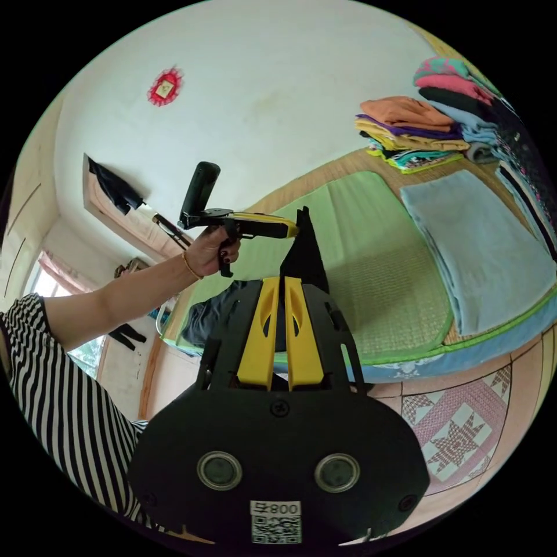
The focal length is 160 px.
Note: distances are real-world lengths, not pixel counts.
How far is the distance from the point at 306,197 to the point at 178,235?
5.837 feet

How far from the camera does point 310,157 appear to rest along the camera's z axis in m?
1.050

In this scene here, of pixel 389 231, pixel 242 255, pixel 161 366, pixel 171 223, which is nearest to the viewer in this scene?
pixel 389 231

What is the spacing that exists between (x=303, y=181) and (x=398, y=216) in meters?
0.866

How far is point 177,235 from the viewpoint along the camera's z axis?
1884 millimetres

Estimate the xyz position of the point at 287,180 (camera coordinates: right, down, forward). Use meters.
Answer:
(0.052, -0.893, 1.255)

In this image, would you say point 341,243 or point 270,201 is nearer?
point 341,243

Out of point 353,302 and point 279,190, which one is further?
point 279,190

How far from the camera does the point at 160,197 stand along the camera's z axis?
1.416 meters

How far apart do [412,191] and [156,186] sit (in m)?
2.168

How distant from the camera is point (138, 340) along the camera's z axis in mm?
2905

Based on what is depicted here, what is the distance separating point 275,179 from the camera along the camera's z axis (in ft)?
4.123

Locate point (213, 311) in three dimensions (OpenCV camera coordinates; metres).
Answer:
(-0.404, 0.165, 0.921)

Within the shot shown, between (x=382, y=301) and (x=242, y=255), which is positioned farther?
(x=242, y=255)

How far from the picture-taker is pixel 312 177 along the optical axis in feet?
3.517

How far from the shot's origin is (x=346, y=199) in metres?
0.727

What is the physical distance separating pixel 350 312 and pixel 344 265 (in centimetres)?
18.1

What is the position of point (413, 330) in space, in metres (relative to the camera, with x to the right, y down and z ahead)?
(0.337, 0.118, 0.325)

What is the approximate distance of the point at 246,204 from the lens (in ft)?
4.970

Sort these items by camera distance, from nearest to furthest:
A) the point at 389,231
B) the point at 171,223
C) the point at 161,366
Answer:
the point at 389,231 → the point at 171,223 → the point at 161,366

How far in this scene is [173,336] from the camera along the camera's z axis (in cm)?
115.4

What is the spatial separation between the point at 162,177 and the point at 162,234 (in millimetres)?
1185

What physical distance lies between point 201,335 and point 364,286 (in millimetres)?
860
